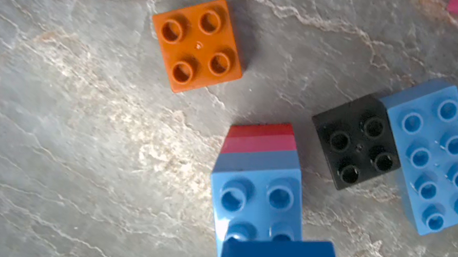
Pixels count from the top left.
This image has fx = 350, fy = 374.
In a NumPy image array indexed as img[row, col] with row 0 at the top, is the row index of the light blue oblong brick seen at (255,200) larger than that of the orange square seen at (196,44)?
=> yes
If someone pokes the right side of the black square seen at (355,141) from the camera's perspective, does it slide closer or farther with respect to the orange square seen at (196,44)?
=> closer
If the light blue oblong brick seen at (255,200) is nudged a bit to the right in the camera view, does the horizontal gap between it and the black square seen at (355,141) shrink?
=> yes
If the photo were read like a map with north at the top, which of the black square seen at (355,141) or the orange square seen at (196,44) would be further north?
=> the orange square
